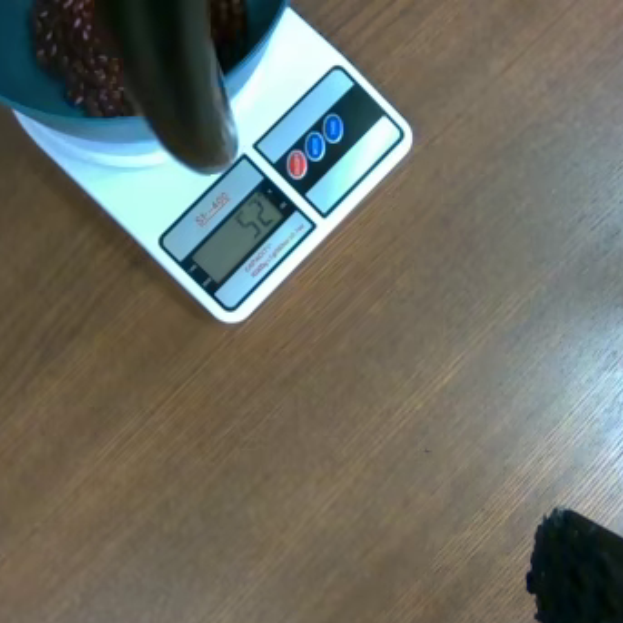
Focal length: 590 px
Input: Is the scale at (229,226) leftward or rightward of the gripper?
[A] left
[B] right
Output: A
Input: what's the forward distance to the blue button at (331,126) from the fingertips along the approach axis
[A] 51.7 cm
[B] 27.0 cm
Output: B
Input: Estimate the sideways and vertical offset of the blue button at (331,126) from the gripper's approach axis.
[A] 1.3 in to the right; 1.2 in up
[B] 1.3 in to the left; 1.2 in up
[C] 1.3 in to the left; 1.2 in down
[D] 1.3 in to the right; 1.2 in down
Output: A
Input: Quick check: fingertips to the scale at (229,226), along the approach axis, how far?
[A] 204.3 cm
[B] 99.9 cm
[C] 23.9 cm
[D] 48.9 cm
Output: C
